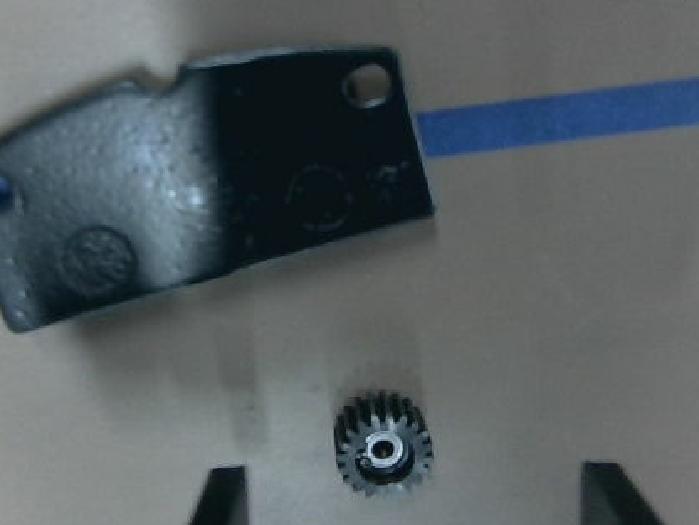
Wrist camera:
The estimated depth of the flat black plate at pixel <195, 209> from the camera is 6.4 in.
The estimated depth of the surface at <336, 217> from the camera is 6.5 in.
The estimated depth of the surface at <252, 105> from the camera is 6.2 in.
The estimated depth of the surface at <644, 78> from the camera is 6.8 in.
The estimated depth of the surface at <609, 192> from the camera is 7.1 in.
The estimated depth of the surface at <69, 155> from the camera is 6.2 in.
